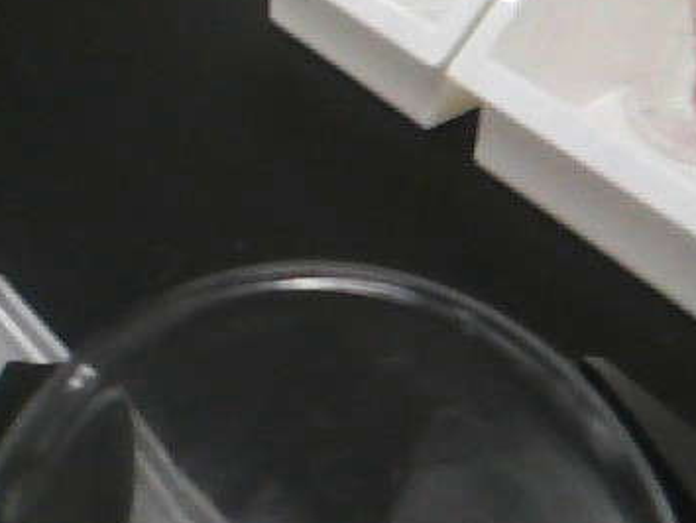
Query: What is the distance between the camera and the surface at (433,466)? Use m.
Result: Approx. 0.109 metres.
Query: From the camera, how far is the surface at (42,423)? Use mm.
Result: Approx. 98 millimetres.
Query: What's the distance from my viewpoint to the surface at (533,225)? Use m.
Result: Approx. 0.450 metres.
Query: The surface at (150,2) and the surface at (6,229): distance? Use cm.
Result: Approx. 20.6 centimetres.
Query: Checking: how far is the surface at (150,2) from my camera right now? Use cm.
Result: Approx. 54.7 centimetres.
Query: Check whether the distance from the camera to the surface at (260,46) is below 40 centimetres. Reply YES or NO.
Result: NO.
